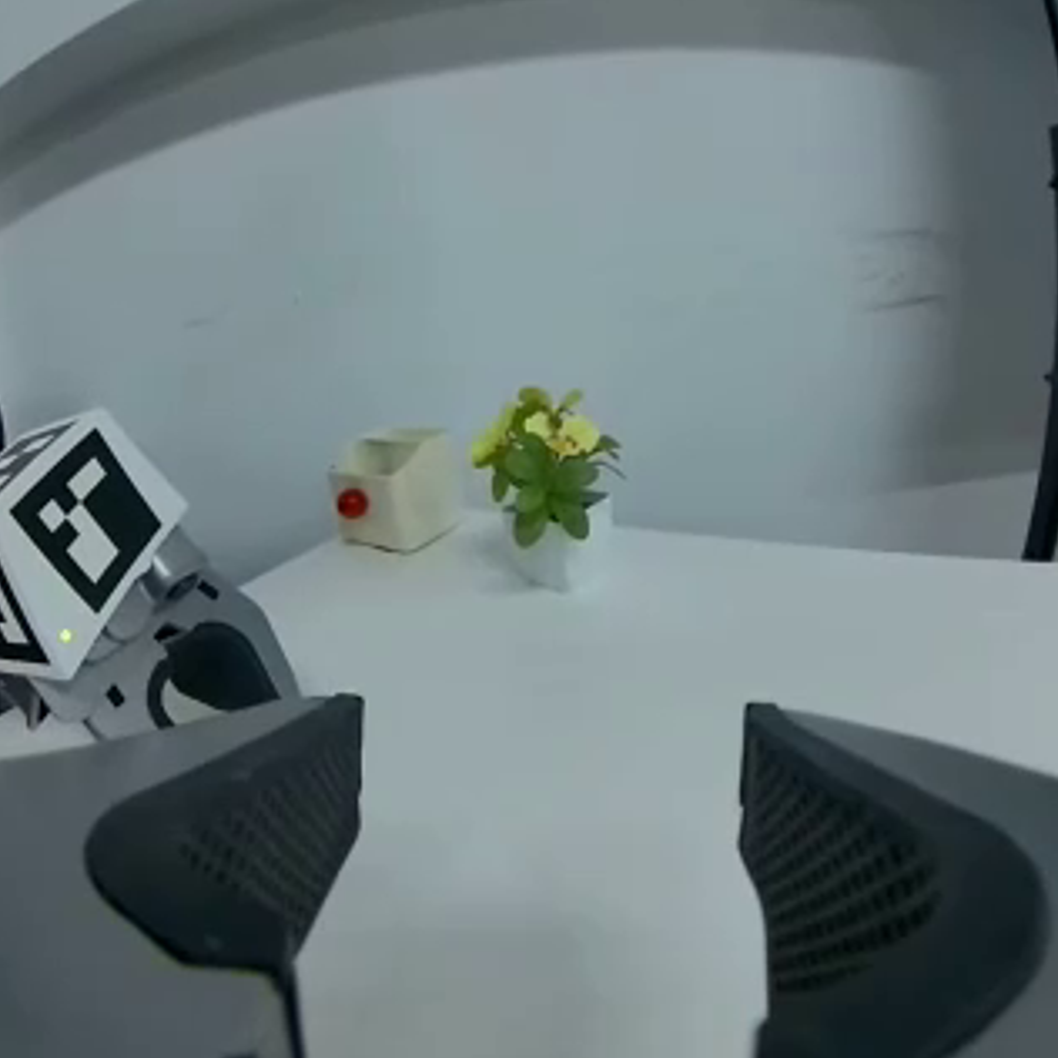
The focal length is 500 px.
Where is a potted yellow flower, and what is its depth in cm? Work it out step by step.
Pixel: (540, 453)
Opposite edges: (519, 393), (594, 561)
Span in pixels = √((594 − 519)² + (561 − 393)²) = 184 px
Real span ≈ 14.5 cm
Depth = focal length × real span ÷ span in pixels = 500 × 14.5 ÷ 184 = 39.4 cm
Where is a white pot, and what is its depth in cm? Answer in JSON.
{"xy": [564, 560], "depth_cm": 38.1}
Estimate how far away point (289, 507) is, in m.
0.751
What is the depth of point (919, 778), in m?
0.049
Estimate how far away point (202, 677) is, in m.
0.234
